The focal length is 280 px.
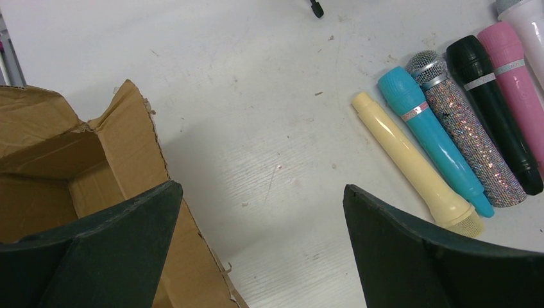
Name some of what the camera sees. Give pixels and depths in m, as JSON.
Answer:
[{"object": "cream microphone", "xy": [411, 157], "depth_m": 0.365}]

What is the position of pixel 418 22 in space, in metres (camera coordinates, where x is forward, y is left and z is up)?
(0.429, -0.232, 0.211)

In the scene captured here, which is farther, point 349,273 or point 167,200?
point 349,273

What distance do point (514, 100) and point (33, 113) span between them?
1.880 feet

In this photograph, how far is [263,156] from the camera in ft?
1.306

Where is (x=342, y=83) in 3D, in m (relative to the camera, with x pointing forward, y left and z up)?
(0.414, -0.108, 0.111)

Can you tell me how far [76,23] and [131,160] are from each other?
335mm

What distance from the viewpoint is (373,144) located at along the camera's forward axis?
1.313 ft

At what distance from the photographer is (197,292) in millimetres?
220

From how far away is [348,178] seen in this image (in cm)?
39.3

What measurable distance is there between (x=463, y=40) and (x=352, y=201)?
386 millimetres

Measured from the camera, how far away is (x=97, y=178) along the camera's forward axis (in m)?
0.388

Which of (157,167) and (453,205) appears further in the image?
(453,205)

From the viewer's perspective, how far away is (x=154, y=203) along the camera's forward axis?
11.7cm

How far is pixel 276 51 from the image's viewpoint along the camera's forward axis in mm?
422

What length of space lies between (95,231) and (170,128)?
345 mm

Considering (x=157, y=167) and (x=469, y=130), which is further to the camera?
(x=469, y=130)

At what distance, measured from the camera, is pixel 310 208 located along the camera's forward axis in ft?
1.270
